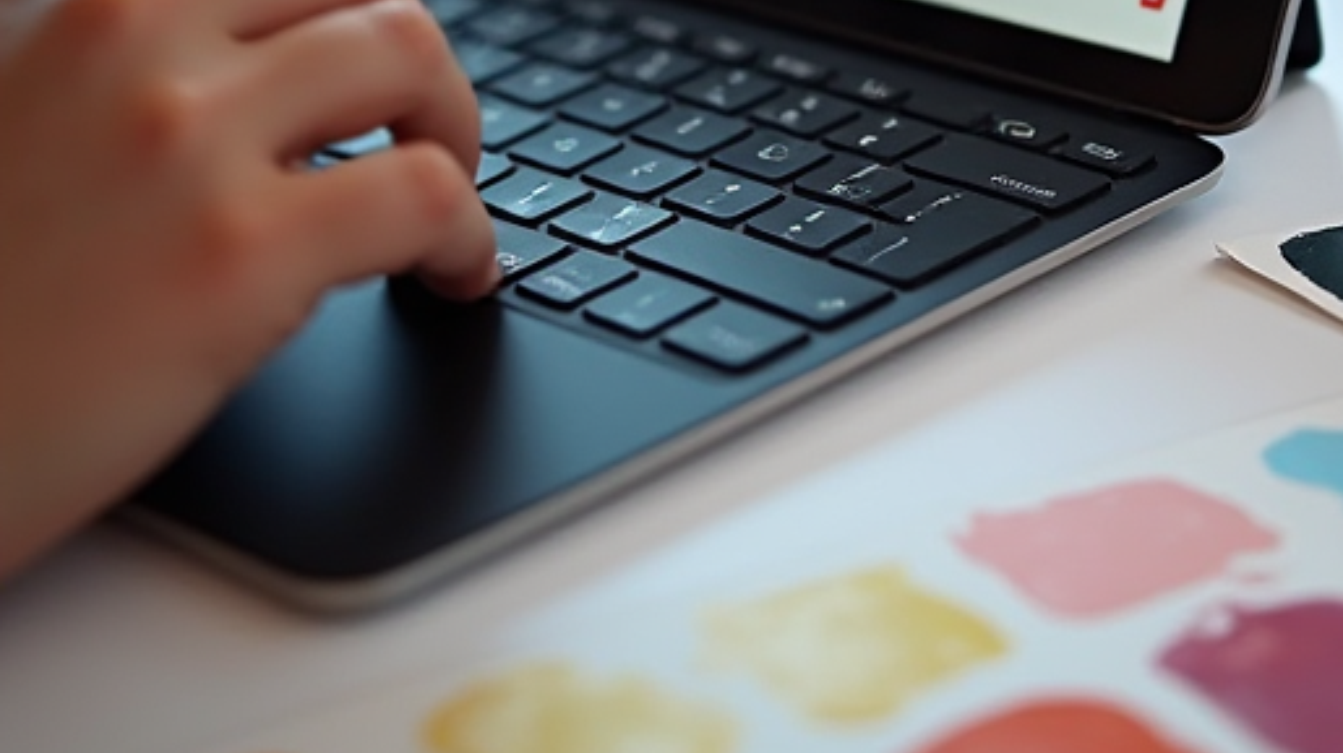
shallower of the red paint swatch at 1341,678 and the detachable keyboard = red paint swatch
